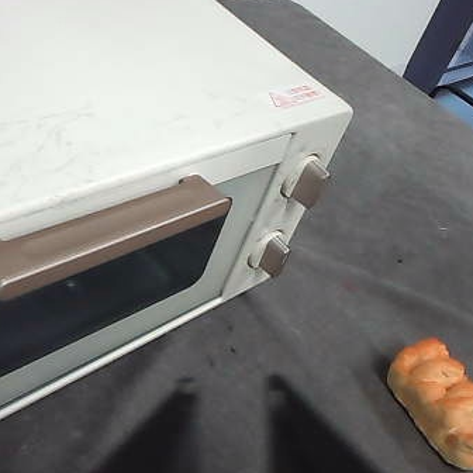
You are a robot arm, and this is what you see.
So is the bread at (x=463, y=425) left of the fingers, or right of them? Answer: Right, judging by the image.
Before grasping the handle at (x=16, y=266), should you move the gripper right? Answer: no
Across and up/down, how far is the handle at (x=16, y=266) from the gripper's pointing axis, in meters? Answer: Shift 0.092 m to the left and 0.031 m down.
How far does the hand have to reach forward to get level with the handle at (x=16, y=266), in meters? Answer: Approximately 0.140 m.
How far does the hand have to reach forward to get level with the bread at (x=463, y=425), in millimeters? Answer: About 304 mm along the axis.
